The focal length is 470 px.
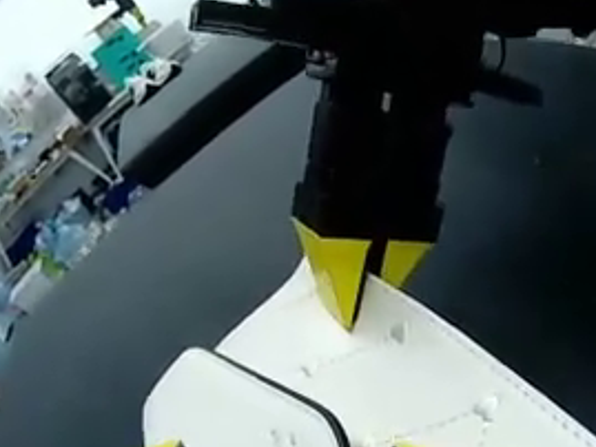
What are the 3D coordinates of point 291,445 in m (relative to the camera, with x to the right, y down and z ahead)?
(-0.002, 0.069, 0.135)

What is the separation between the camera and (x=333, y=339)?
17.5 cm

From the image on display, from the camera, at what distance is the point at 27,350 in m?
0.546

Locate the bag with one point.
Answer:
[510,434]

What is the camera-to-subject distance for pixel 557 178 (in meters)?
0.233

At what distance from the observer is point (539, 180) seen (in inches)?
9.49

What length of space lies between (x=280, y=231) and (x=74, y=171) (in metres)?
4.309

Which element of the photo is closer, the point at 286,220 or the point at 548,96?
the point at 548,96

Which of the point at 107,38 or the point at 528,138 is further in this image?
the point at 107,38

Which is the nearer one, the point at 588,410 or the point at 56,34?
the point at 588,410

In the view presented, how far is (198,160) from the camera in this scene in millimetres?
661

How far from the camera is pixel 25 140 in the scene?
4.116 metres

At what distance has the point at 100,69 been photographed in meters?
3.947

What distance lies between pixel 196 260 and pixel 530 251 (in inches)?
11.62

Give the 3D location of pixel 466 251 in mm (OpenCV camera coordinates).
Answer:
(89, 13, 236)

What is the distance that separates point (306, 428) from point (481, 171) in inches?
8.03

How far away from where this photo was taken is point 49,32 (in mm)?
3894

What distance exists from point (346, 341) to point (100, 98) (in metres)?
4.450
